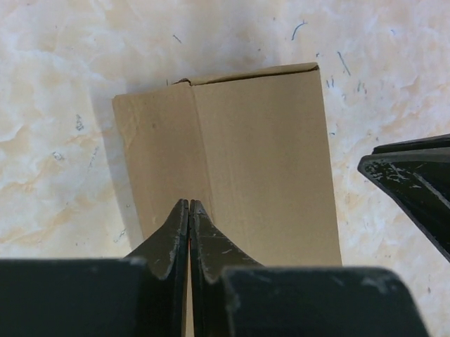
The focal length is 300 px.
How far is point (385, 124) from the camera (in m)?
0.285
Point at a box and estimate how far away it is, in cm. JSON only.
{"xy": [224, 133], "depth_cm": 16.9}
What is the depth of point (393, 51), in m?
0.282
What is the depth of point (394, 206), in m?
0.297
